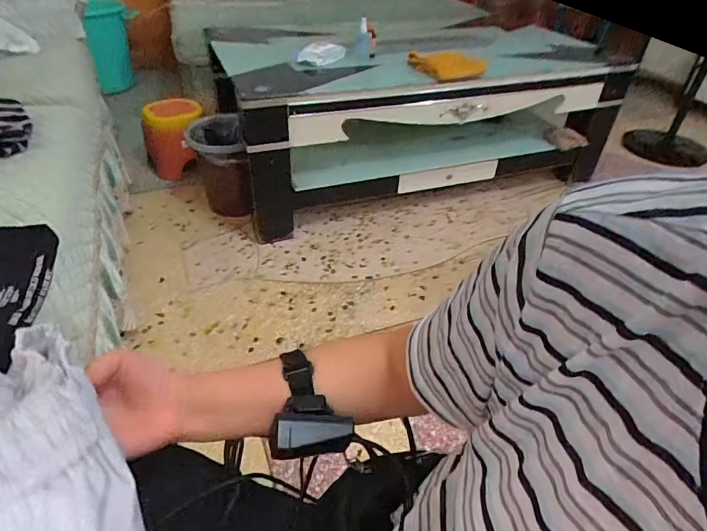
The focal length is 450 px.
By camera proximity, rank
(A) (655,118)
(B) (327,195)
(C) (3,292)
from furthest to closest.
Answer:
(A) (655,118)
(B) (327,195)
(C) (3,292)

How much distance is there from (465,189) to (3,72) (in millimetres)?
1499

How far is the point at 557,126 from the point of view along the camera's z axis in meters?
1.616

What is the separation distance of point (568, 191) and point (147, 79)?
1.969 meters

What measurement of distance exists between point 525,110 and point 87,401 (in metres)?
1.611

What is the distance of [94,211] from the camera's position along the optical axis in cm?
103.8

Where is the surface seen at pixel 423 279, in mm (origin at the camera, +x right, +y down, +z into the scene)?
(213, 41, 1370)

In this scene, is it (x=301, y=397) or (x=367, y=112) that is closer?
(x=301, y=397)

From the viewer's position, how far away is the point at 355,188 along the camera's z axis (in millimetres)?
1456

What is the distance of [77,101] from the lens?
132.9cm

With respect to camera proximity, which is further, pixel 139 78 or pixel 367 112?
pixel 139 78

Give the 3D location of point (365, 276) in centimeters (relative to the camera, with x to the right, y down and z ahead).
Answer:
(3.8, 3.4, 138.4)

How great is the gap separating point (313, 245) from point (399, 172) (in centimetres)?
36.4

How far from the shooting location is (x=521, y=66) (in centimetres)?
144.7

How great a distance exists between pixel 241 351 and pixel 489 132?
3.539 ft

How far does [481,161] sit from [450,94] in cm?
32.8

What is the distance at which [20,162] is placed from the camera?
94.6cm

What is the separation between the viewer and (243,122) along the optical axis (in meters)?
1.180

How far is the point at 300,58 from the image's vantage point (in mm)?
1237

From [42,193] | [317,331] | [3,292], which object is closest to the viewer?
[3,292]

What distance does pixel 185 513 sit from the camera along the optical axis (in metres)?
0.420

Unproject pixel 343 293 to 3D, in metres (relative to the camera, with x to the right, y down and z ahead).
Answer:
(-0.030, 0.081, 1.326)

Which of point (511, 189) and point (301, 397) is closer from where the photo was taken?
point (301, 397)
